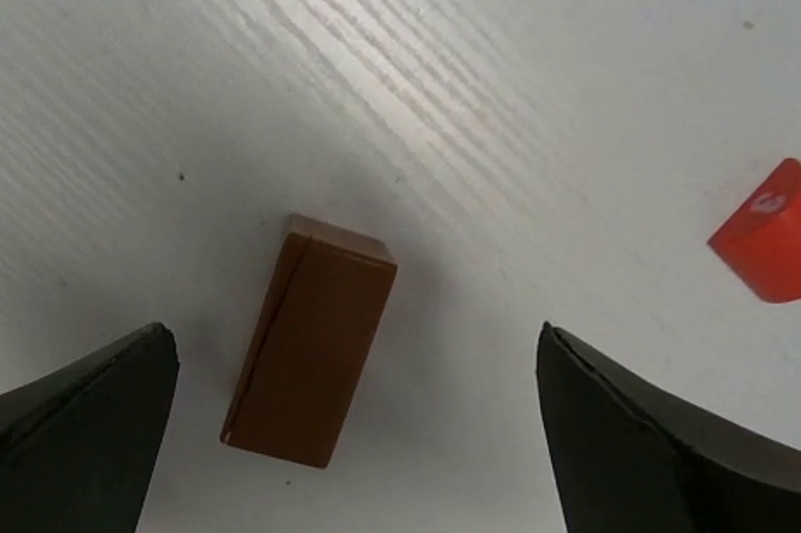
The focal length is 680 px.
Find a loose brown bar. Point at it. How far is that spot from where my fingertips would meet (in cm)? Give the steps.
Where the fingertips would meet: pixel (355, 340), depth ≈ 14.9 cm
Loose brown bar: pixel (311, 342), depth ≈ 17.1 cm
Forward = object depth - fingertip depth = 17.1 - 14.9 = 2.2 cm
Right of the fingertips ≈ -1.2 cm
Down from the fingertips ≈ 0.3 cm
Distance = √(forward² + right² + down²) = √(2.2² + (-1.2)² + 0.3²) = 2.5 cm
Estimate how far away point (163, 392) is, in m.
0.143
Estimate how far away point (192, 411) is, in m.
0.203
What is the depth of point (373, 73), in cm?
18.6
